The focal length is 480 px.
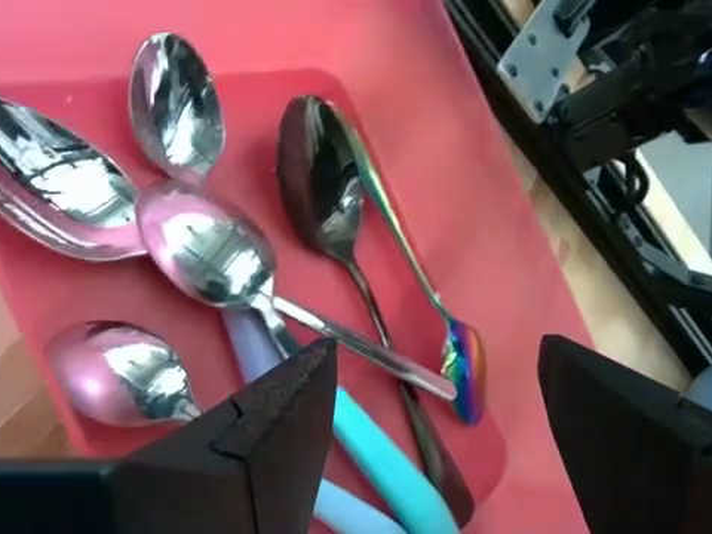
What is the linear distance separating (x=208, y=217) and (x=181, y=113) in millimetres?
39

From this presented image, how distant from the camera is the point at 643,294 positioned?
0.368 meters

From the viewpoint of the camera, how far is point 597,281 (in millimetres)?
349

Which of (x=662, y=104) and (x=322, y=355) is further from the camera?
(x=662, y=104)

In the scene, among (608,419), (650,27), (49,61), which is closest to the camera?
(608,419)

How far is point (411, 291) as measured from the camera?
23.4cm

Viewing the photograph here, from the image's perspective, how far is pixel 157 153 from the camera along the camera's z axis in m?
0.178

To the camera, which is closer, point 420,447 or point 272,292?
point 272,292

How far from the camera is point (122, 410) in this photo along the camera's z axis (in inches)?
5.95

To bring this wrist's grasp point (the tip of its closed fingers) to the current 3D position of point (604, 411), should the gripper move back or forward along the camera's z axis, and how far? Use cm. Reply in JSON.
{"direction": "back", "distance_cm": 3.3}

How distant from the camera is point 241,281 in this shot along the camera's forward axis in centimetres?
17.7

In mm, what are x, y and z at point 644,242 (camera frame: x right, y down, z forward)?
(223, -19, 352)

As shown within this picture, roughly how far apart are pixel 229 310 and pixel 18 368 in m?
0.063

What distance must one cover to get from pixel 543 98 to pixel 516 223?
165mm

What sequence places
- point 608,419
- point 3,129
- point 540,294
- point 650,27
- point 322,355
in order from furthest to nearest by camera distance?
1. point 650,27
2. point 540,294
3. point 3,129
4. point 322,355
5. point 608,419

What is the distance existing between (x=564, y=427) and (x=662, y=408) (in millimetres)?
27

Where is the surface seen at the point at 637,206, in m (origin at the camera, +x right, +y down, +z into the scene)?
(0.223, -0.048, 0.363)

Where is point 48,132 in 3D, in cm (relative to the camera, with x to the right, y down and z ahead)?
(-9.3, -4.1, 15.3)

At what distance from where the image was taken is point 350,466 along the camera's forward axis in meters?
0.193

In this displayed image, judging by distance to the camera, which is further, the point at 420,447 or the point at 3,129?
the point at 420,447

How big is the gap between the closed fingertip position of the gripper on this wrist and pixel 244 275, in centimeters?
9.4

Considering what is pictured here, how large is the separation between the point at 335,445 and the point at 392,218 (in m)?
0.104

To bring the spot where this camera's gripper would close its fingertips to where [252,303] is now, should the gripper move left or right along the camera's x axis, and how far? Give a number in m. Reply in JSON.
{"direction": "left", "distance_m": 0.057}

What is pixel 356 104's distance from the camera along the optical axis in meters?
0.245

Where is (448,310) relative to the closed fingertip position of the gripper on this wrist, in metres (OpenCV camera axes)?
(0.027, 0.002, 0.131)

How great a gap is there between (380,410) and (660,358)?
29.1 centimetres

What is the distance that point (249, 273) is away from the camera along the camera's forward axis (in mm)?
179
